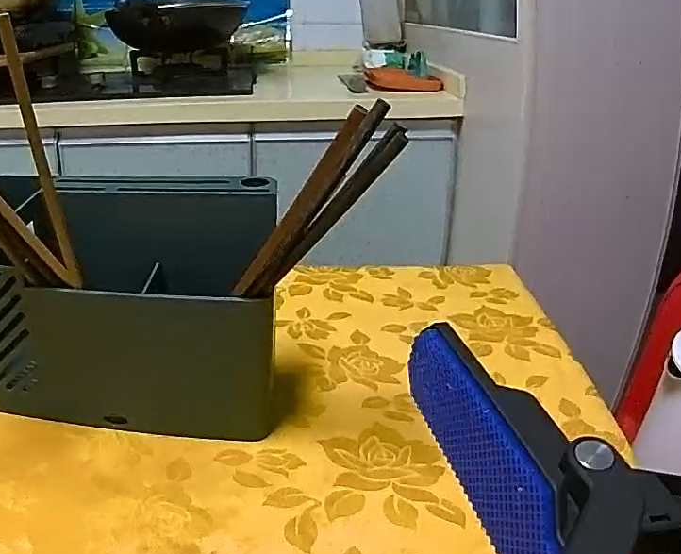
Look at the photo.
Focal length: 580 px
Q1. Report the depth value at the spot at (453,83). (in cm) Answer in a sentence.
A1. The distance from the camera to the spot at (453,83) is 103.2 cm.

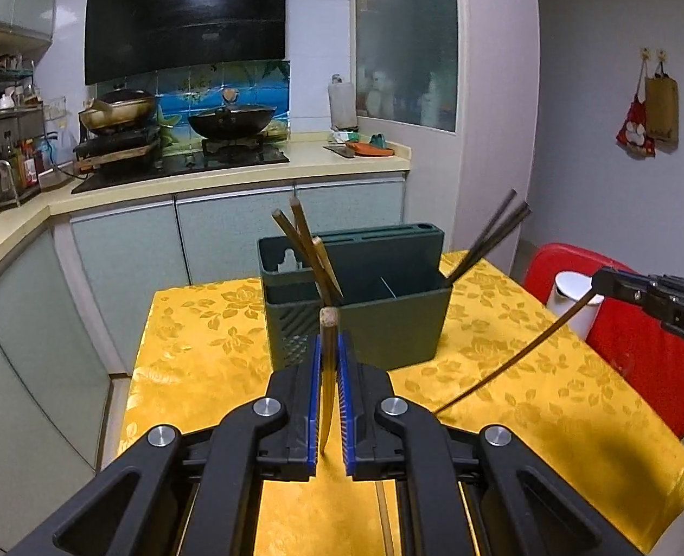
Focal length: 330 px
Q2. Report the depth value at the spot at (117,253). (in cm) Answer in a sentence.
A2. The distance from the camera to the spot at (117,253) is 86.6 cm.

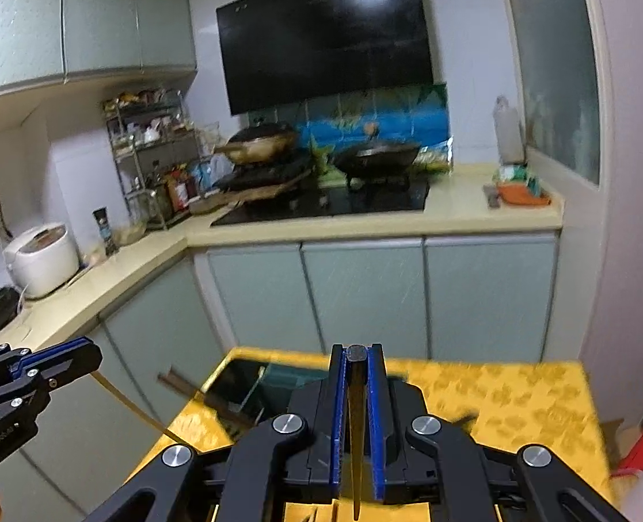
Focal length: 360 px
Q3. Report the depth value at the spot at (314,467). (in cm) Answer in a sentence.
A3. The distance from the camera to the spot at (314,467) is 6.4 cm.

